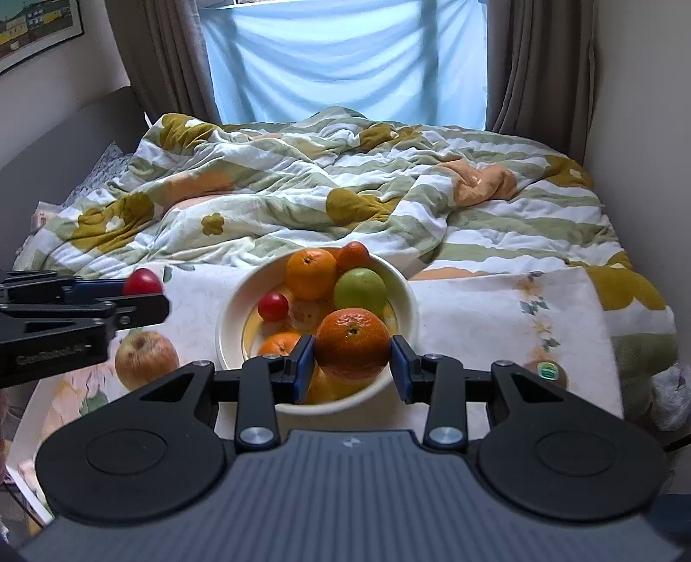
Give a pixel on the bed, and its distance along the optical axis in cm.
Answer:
[518, 234], 68.3 cm

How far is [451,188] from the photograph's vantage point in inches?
29.46

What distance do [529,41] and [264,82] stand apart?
3.947ft

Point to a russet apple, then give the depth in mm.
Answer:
(146, 359), 250 mm

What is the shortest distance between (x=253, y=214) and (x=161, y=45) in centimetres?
111.6

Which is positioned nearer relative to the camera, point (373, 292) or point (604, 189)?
point (373, 292)

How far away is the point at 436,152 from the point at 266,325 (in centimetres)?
78.7

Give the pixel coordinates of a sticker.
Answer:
[546,372]

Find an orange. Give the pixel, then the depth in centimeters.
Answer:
(352, 345), 12.3 centimeters

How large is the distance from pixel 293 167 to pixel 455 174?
459 millimetres

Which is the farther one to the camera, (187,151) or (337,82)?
(337,82)

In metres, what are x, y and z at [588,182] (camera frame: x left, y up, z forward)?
(-0.784, 0.272, 0.814)

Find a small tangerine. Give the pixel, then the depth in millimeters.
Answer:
(353, 256), 331 millimeters

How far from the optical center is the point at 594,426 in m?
0.048

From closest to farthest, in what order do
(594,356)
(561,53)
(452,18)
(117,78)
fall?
1. (594,356)
2. (561,53)
3. (452,18)
4. (117,78)

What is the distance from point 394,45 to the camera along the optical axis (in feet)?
3.751

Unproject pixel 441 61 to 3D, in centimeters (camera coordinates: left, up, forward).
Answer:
(-39.9, 88.5, 115.7)

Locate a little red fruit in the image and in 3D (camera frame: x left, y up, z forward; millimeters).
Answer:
(273, 306), at (78, -42, 322)

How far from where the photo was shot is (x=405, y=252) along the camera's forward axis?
0.591 m

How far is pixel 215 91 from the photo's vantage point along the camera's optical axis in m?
1.343

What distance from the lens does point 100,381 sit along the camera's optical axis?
0.290 m

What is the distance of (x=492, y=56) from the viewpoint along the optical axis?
97.8cm

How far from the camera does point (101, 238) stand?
0.793m
